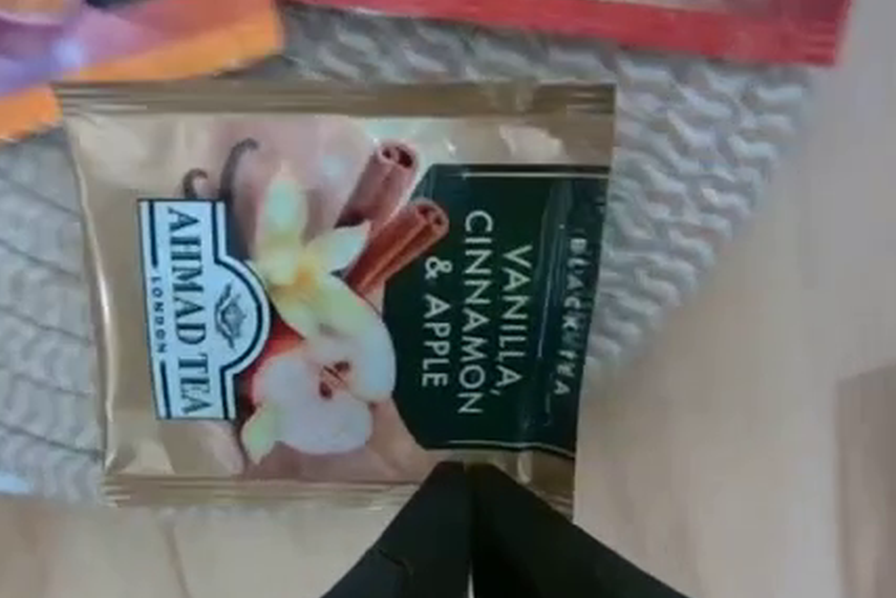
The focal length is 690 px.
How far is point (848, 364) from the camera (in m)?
0.116
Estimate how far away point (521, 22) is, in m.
0.091
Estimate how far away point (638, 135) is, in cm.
9.8
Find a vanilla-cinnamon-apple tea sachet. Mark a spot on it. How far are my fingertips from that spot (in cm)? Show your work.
Where the fingertips would meet: at (468, 485), depth ≈ 10.9 cm
Vanilla-cinnamon-apple tea sachet: at (345, 229), depth ≈ 9.7 cm
Forward = object depth - fingertip depth = 9.7 - 10.9 = -1.2 cm
Right of the fingertips ≈ -1.9 cm
Down from the fingertips ≈ -3.8 cm
Distance = sqrt(forward^2 + right^2 + down^2) = sqrt((-1.2)^2 + (-1.9)^2 + (-3.8)^2) = 4.4 cm
